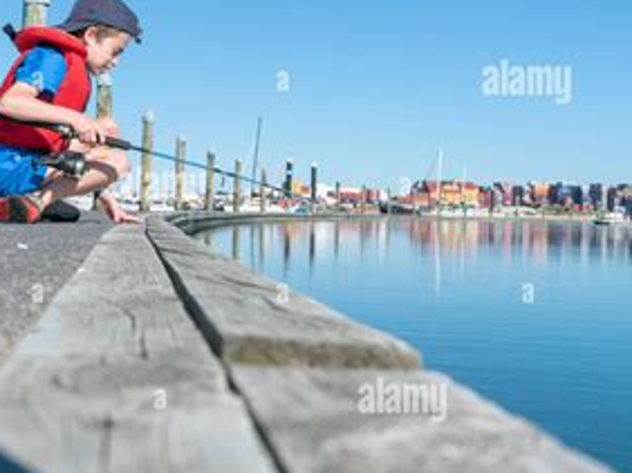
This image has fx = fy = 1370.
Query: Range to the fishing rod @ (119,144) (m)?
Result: 4.637 m.
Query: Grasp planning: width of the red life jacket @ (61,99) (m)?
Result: 0.275 m.
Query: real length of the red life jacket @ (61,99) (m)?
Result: 0.415 m.
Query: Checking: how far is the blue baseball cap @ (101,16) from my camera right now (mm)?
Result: 4382 mm.
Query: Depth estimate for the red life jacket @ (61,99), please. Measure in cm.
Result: 453.5 cm.
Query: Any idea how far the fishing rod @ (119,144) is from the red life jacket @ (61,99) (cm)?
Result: 25.8 cm.
